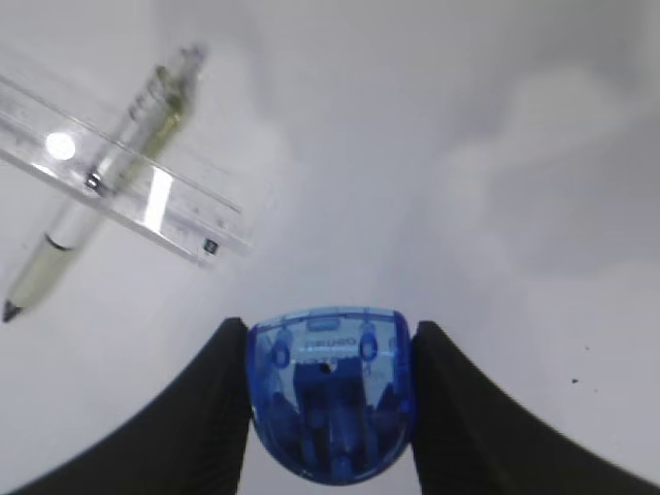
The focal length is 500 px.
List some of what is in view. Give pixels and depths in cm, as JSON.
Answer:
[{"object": "blue pencil sharpener", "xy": [330, 390], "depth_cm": 10.8}]

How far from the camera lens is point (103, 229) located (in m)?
0.211

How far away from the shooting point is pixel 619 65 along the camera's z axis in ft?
0.528

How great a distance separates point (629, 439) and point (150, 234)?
21.4 centimetres

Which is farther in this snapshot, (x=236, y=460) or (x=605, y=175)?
(x=605, y=175)

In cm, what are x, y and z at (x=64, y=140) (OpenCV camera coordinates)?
(-10.4, -3.4, 19.9)

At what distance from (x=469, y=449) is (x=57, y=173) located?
19.3cm

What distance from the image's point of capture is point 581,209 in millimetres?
179

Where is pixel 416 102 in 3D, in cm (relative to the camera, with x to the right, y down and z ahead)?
(2.9, -4.3, 17.4)

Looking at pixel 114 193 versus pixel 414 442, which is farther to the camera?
pixel 114 193

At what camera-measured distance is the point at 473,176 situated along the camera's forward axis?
18.1 centimetres

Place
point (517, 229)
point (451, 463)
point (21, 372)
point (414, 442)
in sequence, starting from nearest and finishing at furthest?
point (451, 463) → point (414, 442) → point (517, 229) → point (21, 372)

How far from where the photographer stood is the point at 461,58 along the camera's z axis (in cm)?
16.7

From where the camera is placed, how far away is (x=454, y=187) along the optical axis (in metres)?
0.183

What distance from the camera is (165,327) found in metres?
0.225

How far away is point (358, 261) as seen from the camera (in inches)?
7.85

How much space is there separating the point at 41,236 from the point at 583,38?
21.9 centimetres

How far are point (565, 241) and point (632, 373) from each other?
0.205ft
